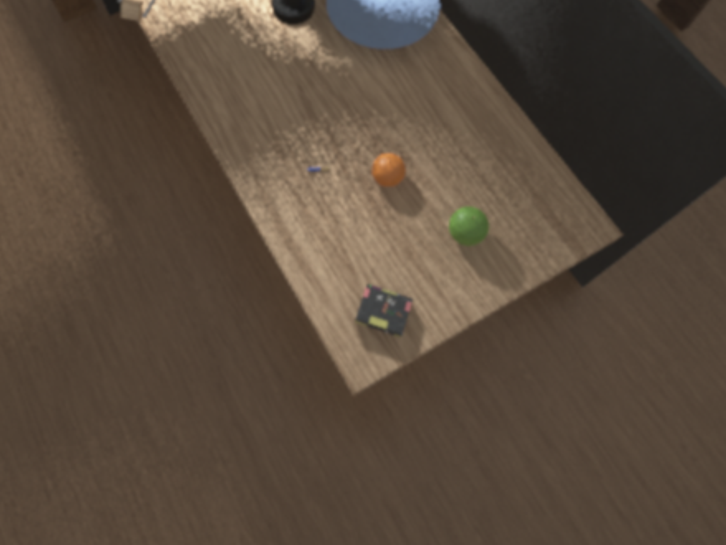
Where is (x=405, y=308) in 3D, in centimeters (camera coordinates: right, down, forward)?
(7.6, 6.3, 115.5)

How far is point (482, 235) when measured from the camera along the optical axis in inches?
46.63

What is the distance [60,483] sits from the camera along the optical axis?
168.1 centimetres

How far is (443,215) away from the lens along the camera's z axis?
1250 millimetres

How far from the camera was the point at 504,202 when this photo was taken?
126.7 cm

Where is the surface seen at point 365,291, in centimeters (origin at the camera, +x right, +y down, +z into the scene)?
(0.4, 3.4, 116.1)

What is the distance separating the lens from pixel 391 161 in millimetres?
1213

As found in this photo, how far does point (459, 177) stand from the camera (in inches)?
50.35

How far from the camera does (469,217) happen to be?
1176mm

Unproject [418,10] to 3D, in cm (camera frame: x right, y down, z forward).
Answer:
(12.7, -59.7, 140.2)

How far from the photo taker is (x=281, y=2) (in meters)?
1.354

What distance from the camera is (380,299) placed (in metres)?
1.158
